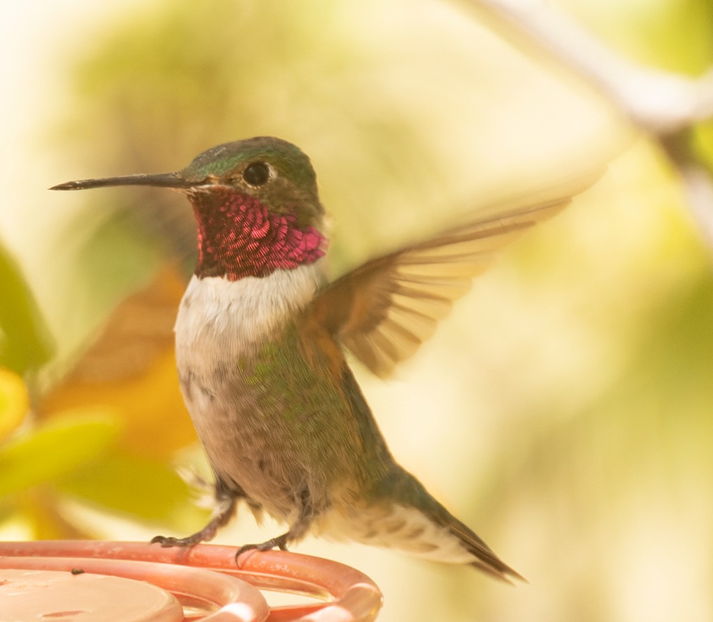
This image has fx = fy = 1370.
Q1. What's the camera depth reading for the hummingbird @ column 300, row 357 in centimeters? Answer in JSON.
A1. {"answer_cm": 16.7}

